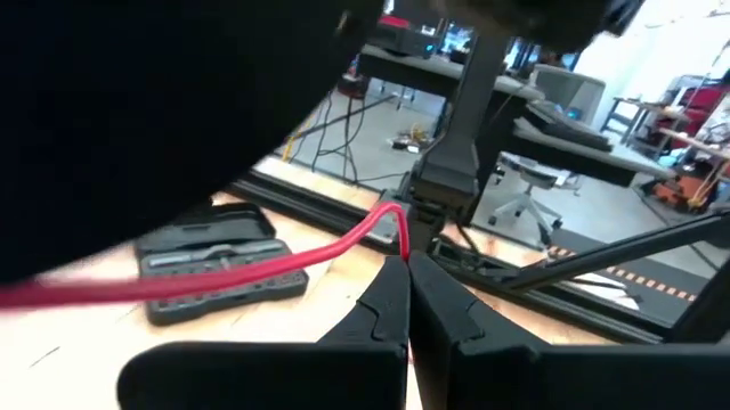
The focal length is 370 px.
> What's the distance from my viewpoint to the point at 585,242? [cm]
265.0 cm, roughly.
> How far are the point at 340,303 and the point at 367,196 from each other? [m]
Approximately 0.281 m.
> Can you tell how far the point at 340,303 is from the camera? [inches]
16.4 in or so.
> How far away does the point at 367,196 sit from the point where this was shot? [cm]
Roughly 66.4 cm.
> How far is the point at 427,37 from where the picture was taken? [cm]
Depth: 79.5 cm.
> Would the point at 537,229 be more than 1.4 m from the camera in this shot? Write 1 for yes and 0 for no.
1
